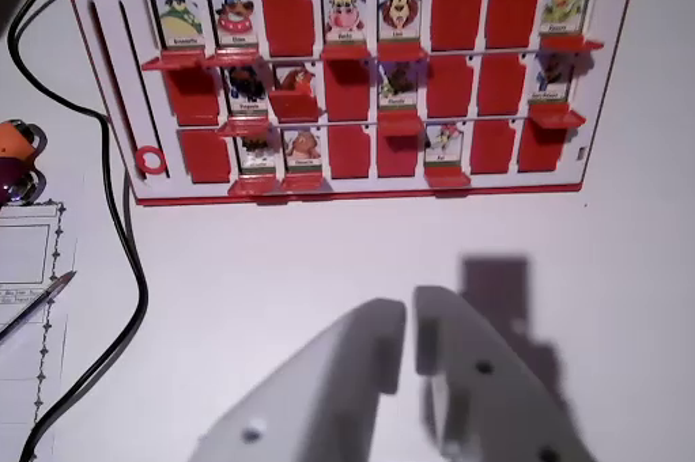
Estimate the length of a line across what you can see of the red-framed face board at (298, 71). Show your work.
True size: about 30.1 cm
Edge pixels: (95, 71), (608, 71)
Size in the image = 608 - 95 = 513 px
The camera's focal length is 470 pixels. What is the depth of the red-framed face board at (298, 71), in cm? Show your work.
Distance = focal length * true size / size in the image = 470 * 30.1 / 513 = 27.6 cm
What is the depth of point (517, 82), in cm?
28.8
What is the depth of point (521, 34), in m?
0.272
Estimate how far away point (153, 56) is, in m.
0.270
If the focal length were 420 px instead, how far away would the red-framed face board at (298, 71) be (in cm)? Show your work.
Distance = focal length * true size / size in the image = 420 * 30.1 / 513 = 24.6 cm
